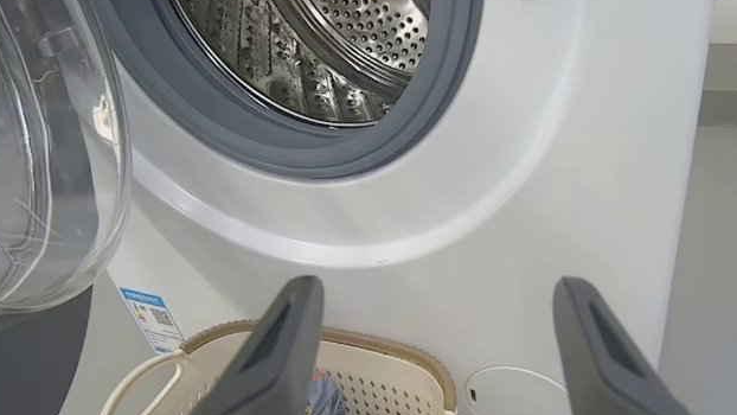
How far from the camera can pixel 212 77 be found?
0.51 m

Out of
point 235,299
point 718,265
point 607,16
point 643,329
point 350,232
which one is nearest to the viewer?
point 607,16

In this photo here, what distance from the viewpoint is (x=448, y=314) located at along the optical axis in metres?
0.47

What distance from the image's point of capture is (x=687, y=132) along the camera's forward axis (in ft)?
1.00

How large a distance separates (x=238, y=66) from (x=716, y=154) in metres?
0.78

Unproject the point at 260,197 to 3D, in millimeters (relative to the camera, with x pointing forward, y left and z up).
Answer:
(513, 93, 9)

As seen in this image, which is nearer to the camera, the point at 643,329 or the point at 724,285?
the point at 643,329

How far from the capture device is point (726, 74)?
0.94 m

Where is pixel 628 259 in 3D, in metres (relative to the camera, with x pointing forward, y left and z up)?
(0.365, -0.169, -0.034)

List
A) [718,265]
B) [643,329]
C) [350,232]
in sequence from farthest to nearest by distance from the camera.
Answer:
[718,265] > [350,232] > [643,329]

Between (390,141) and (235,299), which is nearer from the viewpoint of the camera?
(390,141)

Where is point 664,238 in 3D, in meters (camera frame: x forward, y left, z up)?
(0.346, -0.183, -0.020)

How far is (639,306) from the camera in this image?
38.3cm

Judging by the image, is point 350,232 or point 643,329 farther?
point 350,232

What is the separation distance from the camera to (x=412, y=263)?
1.491 ft

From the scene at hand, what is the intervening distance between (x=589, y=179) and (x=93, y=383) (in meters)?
0.66

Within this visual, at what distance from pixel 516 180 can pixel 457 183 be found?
0.05m

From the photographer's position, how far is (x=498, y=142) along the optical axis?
1.241 feet

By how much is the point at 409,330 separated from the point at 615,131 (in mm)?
261

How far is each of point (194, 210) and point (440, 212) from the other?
0.782ft

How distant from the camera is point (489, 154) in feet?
1.27

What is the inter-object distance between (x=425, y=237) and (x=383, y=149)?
77mm

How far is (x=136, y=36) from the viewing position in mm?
474
